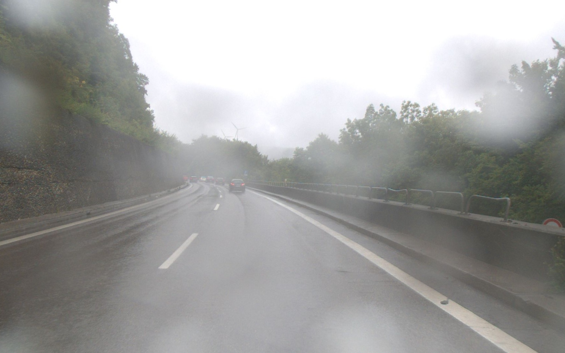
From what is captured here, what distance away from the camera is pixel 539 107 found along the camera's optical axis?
95.9 ft

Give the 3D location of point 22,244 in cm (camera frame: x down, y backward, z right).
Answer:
(148, -1271, -593)

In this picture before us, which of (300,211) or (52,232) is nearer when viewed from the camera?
(52,232)

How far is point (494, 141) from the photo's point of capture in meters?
34.4

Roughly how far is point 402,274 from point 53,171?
51.5 ft

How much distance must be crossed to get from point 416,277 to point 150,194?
103 feet

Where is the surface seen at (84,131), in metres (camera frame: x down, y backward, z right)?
(-2.07, -27.19, -9.69)

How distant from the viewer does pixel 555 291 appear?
22.9ft

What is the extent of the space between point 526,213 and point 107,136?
77.1 ft

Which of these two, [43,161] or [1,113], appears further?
[43,161]

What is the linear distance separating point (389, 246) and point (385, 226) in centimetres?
338

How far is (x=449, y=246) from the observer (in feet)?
37.1

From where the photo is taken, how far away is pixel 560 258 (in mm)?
7020

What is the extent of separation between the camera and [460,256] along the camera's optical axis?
10.3 m

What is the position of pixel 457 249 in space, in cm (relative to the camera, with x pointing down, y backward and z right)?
(139, -1101, 346)

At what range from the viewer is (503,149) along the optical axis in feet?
109

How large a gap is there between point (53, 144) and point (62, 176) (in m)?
1.22

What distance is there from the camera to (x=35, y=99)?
21014 mm

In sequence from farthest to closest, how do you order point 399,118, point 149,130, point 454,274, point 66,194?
point 399,118 → point 149,130 → point 66,194 → point 454,274

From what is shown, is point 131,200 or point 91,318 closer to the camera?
point 91,318

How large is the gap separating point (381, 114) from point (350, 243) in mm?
51337

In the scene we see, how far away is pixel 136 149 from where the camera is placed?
41.5 meters

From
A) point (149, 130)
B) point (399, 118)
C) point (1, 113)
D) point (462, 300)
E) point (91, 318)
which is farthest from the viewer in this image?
point (399, 118)
